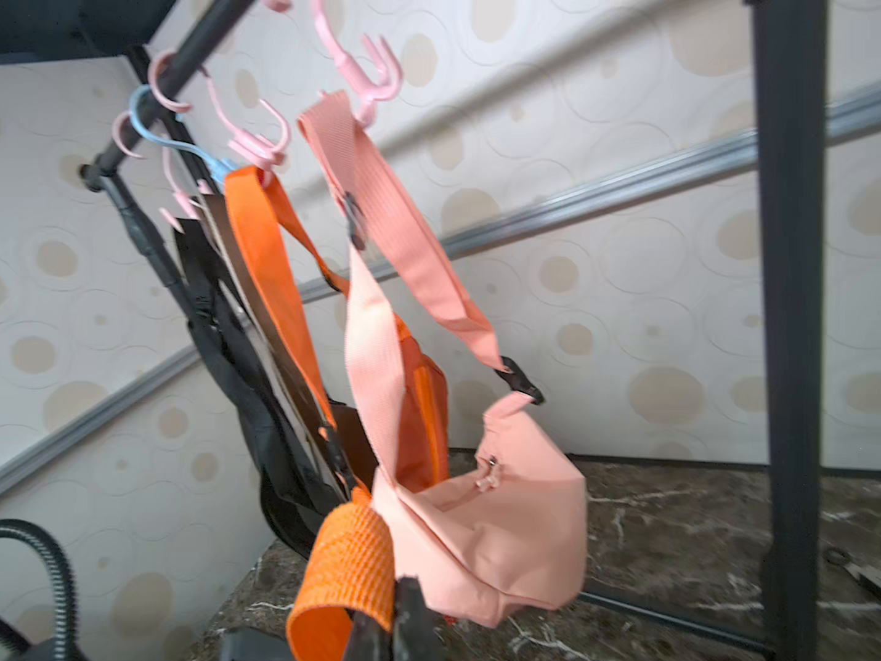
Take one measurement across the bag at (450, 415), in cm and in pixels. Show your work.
Physical size ≈ 33.2 cm
Opposite edges: (336, 93), (518, 607)
Size in pixels = sqrt((518 - 336)^2 + (607 - 93)^2) = 545 px
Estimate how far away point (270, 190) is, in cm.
37.1
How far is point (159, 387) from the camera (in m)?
0.820
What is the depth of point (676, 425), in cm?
67.1
